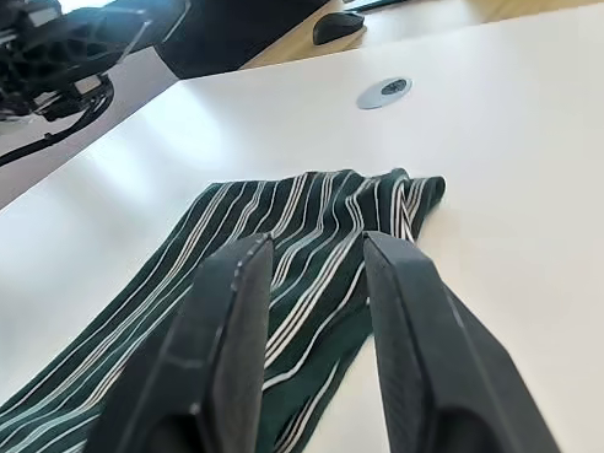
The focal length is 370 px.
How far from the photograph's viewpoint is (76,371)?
276mm

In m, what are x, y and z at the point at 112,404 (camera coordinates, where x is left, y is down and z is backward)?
(0.028, 0.027, -0.056)

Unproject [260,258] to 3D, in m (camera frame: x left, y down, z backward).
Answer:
(0.009, 0.007, -0.085)

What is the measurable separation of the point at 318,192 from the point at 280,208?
1.43 inches

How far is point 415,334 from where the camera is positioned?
6.0cm

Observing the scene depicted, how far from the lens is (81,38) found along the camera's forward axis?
23.1cm

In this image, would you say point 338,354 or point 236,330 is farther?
point 338,354

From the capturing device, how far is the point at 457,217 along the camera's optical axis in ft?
0.761

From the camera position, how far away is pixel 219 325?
0.200ft

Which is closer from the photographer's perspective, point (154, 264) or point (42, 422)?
point (42, 422)

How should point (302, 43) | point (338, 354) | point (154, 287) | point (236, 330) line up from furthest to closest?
point (302, 43)
point (154, 287)
point (338, 354)
point (236, 330)

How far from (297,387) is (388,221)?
11.0 centimetres

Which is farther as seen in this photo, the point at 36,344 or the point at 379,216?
the point at 36,344

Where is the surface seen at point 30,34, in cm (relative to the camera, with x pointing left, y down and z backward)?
(16.4, -11.5, -22.9)

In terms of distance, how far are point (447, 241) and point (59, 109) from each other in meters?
0.273

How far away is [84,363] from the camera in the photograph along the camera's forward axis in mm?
279

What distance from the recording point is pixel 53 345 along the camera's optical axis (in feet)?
1.083

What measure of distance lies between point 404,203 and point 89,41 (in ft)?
0.712

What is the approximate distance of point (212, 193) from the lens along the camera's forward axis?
0.364 metres

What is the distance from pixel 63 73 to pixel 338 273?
8.30 inches

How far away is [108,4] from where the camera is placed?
0.746ft

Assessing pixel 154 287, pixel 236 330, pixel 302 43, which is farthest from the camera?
pixel 302 43

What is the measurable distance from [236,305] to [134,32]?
8.97 inches
